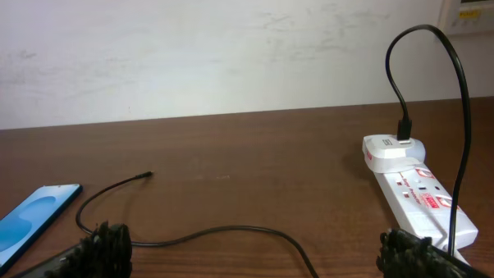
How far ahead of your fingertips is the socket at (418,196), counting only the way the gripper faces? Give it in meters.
0.180 meters ahead.
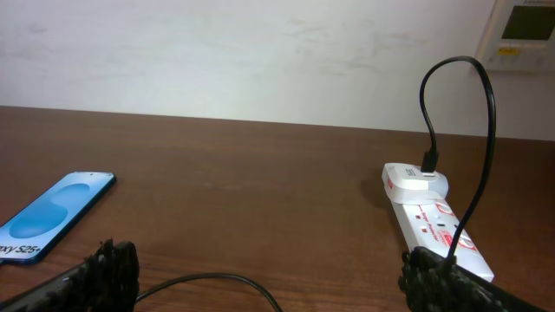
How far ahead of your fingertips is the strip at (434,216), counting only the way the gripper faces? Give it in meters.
0.200 meters ahead.
